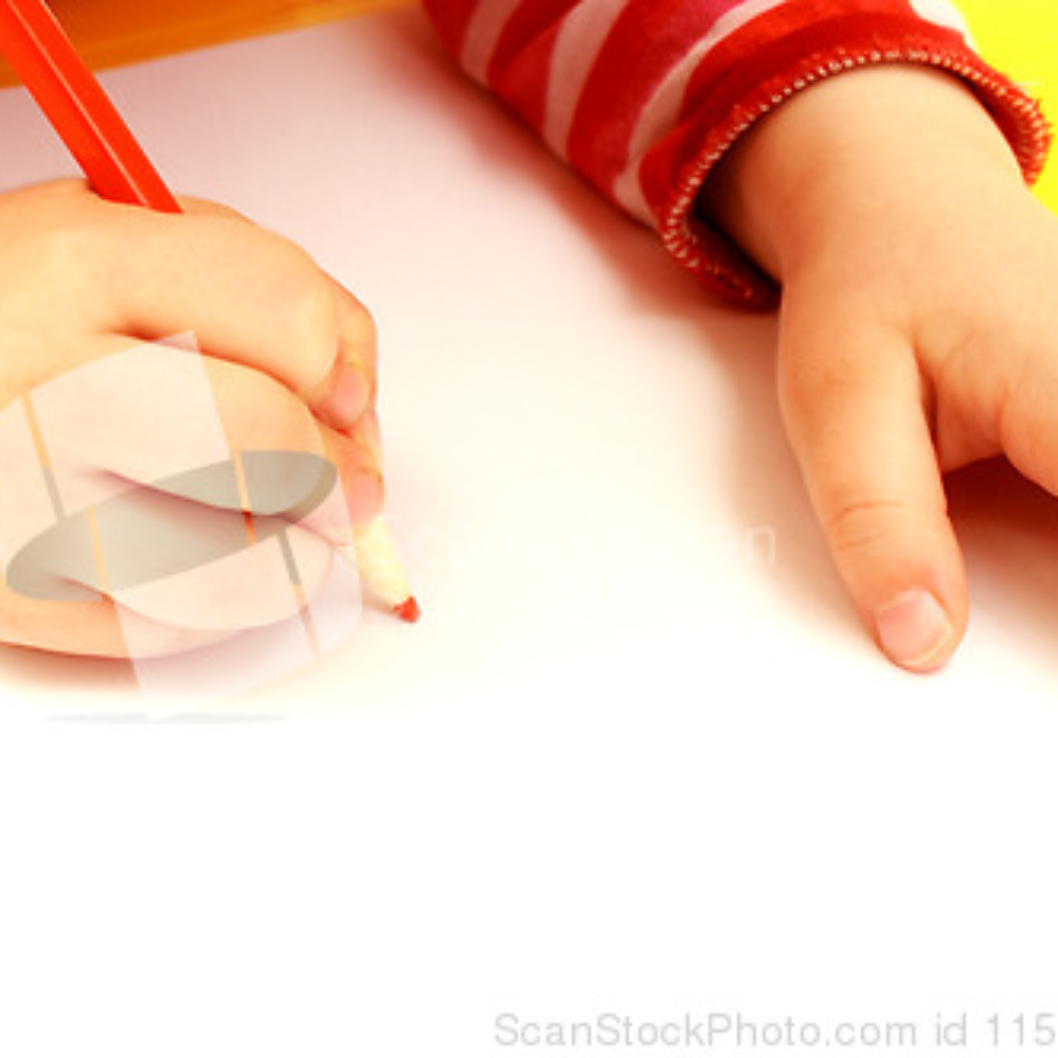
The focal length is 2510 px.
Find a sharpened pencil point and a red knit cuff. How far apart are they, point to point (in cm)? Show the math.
Sharpened pencil point: at (382, 570), depth: about 31.5 cm
Red knit cuff: at (779, 87), depth: about 37.0 cm
Difference across the image: about 9.2 cm
Depth difference = 37.0 - 31.5 = 5.5 cm
Total distance = sqrt(difference across the image^2 + depth difference^2) = sqrt(9.2^2 + 5.5^2) = 10.7 cm
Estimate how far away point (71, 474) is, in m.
0.303
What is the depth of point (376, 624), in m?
0.319
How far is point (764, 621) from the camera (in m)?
0.315
